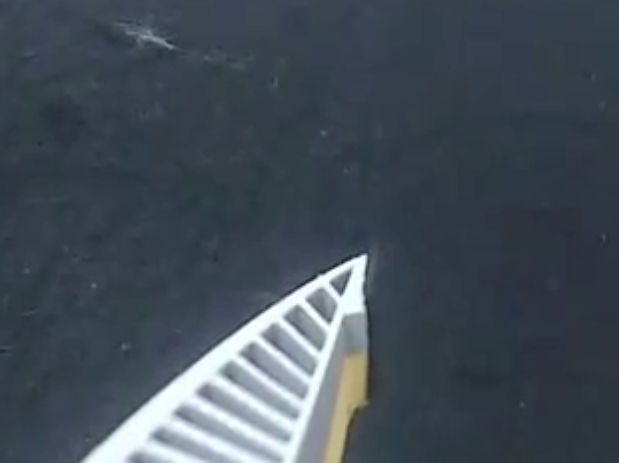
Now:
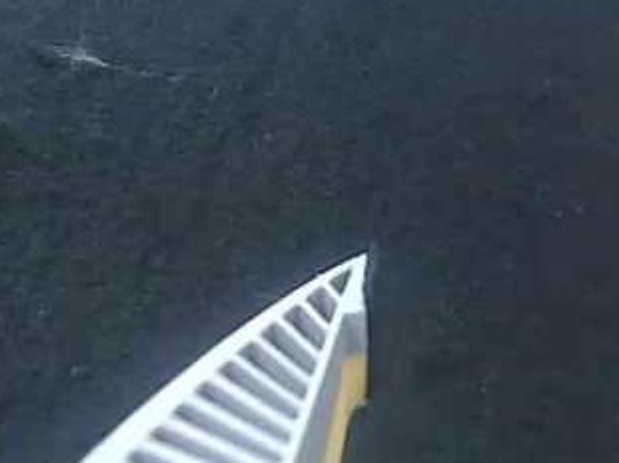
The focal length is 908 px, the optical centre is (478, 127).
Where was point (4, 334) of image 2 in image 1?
[58, 302]
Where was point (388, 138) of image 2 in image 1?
[440, 145]
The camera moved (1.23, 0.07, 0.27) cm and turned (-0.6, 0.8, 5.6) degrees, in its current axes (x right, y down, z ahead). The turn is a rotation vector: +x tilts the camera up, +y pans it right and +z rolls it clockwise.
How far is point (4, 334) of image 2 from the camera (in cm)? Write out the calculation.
In image 1: (58, 302)
Lens distortion: small
Without the rotation = (58, 302) rotated by (0.6, -0.8, -5.6) degrees = (62, 334)
Parallax in x = 62 − 4 = 58 px
Pixels from centre = 62 − 478 = -416 px
Depth = (focal length × move right − pixels from centre × move ahead) / parallax = (908 × 1.23 − (-416) × 0.27) / 58 = (1116.84 − (-112.32)) / 58 = 1229.16 / 58 = 21.2 cm
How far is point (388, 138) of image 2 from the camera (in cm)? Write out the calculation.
In image 1: (440, 145)
Lens distortion: small
Without the rotation = (440, 145) rotated by (0.6, -0.8, -5.6) degrees = (429, 140)
Parallax in x = 429 − 388 = 41 px
Pixels from centre = 429 − 478 = -49 px
Depth = (focal length × move right − pixels from centre × move ahead) / parallax = (908 × 1.23 − (-49) × 0.27) / 41 = (1116.84 − (-13.23)) / 41 = 1130.07 / 41 = 27.6 cm
